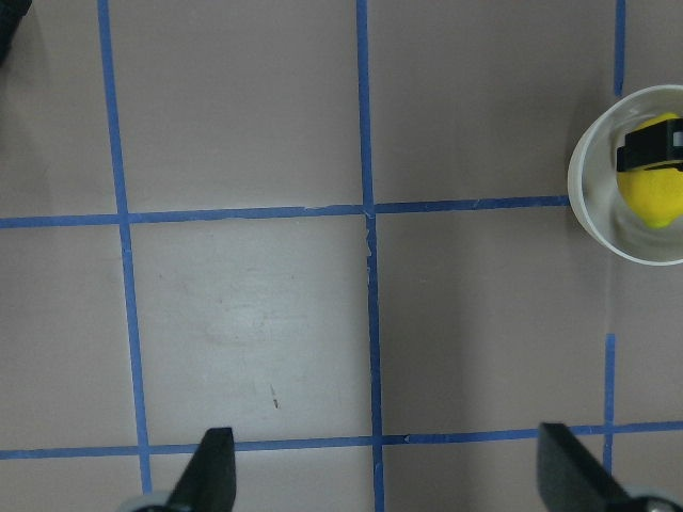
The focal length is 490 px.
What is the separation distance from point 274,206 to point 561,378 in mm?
337

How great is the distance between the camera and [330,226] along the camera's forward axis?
1.577 ft

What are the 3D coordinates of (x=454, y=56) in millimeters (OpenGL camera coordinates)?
(103, 189, -463)

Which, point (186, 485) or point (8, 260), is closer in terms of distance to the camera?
point (186, 485)

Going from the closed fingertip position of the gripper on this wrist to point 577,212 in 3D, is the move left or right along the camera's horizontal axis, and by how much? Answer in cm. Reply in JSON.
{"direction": "right", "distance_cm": 19.0}

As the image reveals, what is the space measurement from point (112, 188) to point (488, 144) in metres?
0.362

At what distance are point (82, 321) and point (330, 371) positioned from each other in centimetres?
25.0

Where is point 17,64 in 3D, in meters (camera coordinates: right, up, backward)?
(-0.304, 0.180, -0.457)

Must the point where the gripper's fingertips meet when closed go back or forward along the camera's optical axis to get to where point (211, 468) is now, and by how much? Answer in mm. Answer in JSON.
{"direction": "back", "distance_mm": 37}

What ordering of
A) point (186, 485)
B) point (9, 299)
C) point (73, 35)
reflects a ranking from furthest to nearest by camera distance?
point (9, 299) > point (73, 35) > point (186, 485)

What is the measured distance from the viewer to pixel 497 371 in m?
0.502

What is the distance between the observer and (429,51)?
462 millimetres

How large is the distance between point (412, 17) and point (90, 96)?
0.309 meters

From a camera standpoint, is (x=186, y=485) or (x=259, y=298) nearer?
(x=186, y=485)

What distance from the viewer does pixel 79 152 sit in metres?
0.468

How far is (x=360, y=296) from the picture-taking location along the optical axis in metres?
0.490

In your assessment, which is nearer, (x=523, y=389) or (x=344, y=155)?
(x=344, y=155)

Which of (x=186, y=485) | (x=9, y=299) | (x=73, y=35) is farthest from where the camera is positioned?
(x=9, y=299)

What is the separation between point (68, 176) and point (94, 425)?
0.819 feet

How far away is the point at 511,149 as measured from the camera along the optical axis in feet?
1.558

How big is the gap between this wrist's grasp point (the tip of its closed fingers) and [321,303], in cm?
33.2

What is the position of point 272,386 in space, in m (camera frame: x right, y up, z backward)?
(-0.072, -0.130, -0.500)

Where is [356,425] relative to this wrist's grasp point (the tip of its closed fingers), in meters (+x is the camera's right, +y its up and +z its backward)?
(0.000, -0.113, -0.346)

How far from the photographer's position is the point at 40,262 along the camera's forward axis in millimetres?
481

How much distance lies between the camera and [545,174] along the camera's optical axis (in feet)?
1.570

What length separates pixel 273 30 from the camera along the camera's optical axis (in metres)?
0.457

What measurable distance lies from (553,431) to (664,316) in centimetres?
44.9
